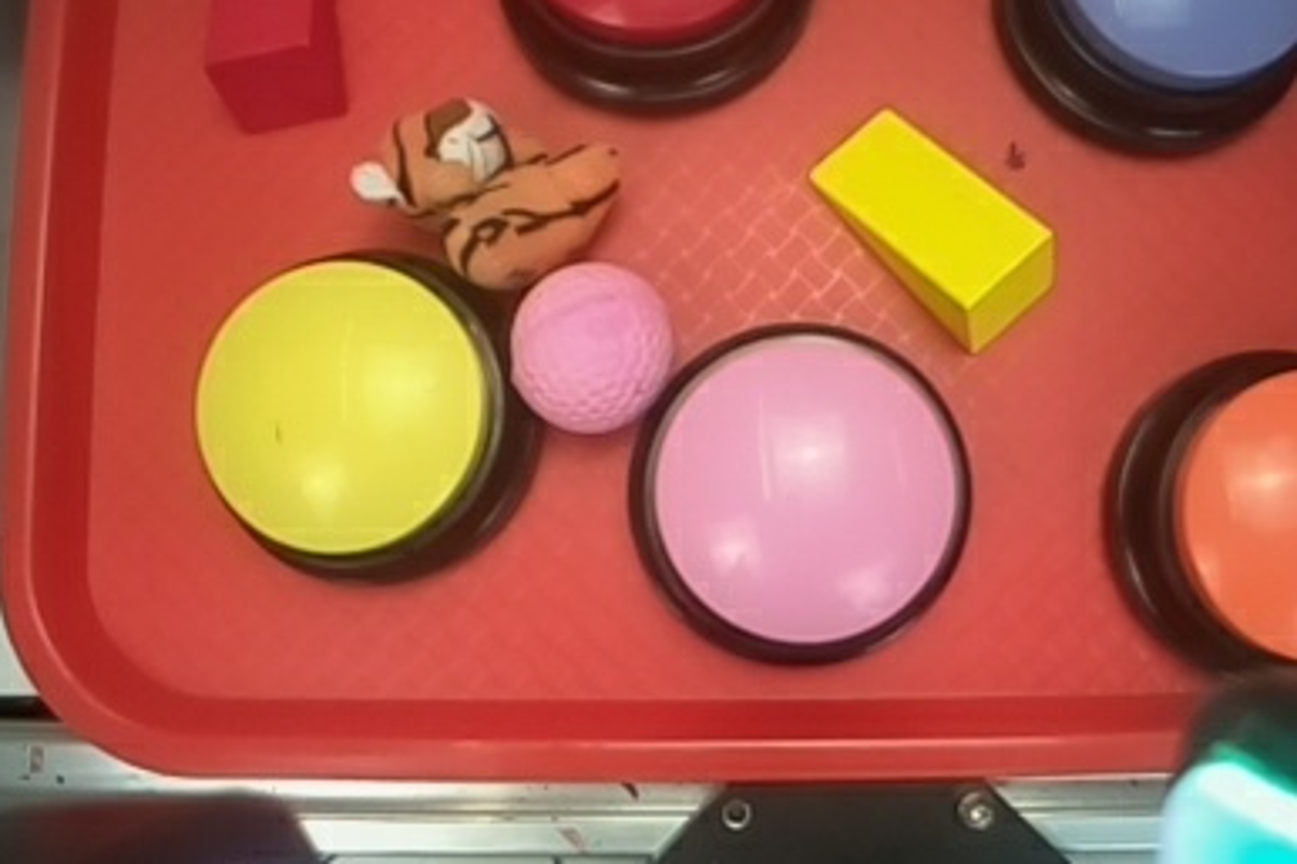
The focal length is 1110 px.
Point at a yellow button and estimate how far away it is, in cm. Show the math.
Pixel: (347, 418)
Opposite edges: (339, 261), (363, 570)
Span in the image = sqrt((363 - 339)^2 + (570 - 261)^2) = 310 px
Real span ≈ 7.4 cm
Distance = focal length * real span / span in the image = 1110 * 7.4 / 310 = 26.5 cm
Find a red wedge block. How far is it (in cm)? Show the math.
Pixel: (277, 15)
Opposite edges: (211, 26), (335, 12)
Span in the image = sqrt((335 - 211)^2 + (26 - 12)^2) = 125 px
Real span ≈ 3.2 cm
Distance = focal length * real span / span in the image = 1110 * 3.2 / 125 = 28.4 cm
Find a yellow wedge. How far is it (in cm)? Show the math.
Pixel: (935, 226)
Opposite edges: (854, 135), (1027, 308)
Span in the image = sqrt((1027 - 854)^2 + (308 - 135)^2) = 245 px
Real span ≈ 6.5 cm
Distance = focal length * real span / span in the image = 1110 * 6.5 / 245 = 29.4 cm
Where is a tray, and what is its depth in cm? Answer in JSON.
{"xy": [115, 616], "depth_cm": 28.3}
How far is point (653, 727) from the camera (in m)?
0.277
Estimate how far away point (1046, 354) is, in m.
0.298
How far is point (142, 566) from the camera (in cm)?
28.5
